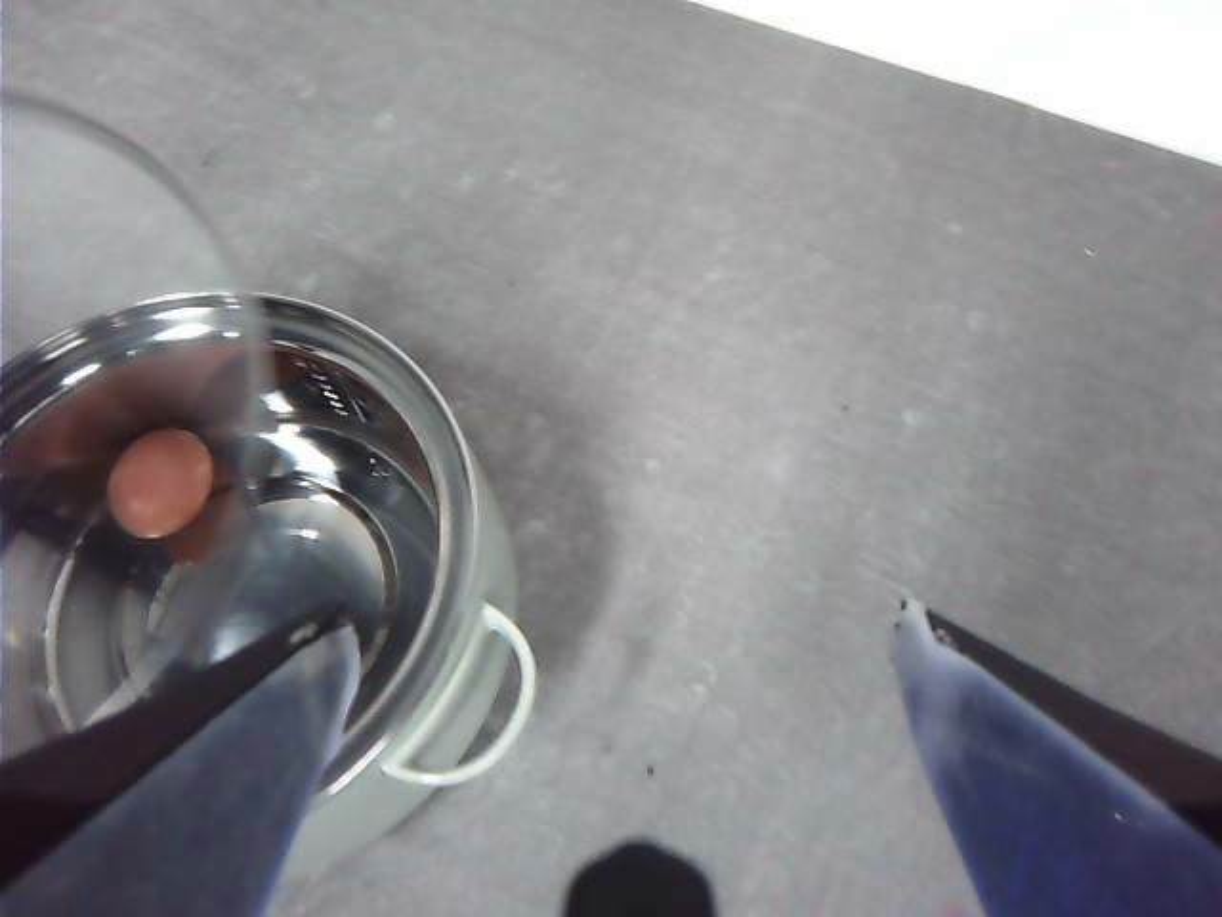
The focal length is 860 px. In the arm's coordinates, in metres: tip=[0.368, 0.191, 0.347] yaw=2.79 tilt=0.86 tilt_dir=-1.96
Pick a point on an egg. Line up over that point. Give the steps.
Egg: pixel (159, 480)
Going straight down, the gripper lands at: (590, 822)
Gap right in the picture ≈ -0.208 m
Gap up in the picture ≈ 0.139 m
Picture right, in the arm's axes = (cos(yaw), sin(yaw)) = (cos(2.79), sin(2.79)) = (-0.939, 0.344)
Picture up, in the arm's axes = (-sin(yaw), cos(yaw)) = (-0.344, -0.939)
Move = gap right × picture right + gap up × picture up = -0.208 × (-0.939, 0.344) + 0.139 × (-0.344, -0.939) = (0.147, -0.202) m
Goal = tip + move = (0.368, 0.191) + (0.147, -0.202) = (0.515, -0.011) m
Length of the move = √(0.147² + (-0.202)²) = 0.250 m
Already lined up (within 0.02 m)? 0.250 ≥ 0.02, so no
